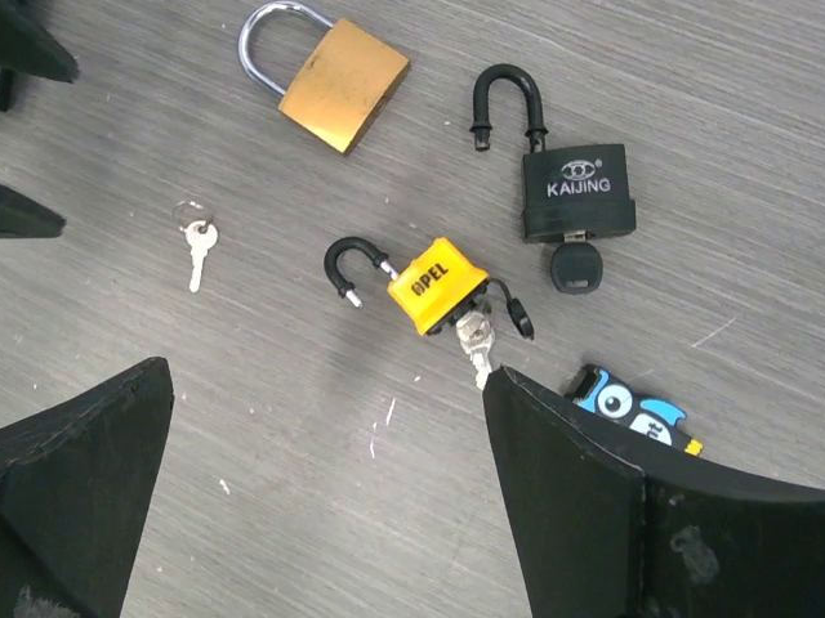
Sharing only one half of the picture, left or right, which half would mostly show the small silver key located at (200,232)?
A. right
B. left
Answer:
B
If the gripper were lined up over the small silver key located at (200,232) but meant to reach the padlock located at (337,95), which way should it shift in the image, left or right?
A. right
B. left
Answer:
A
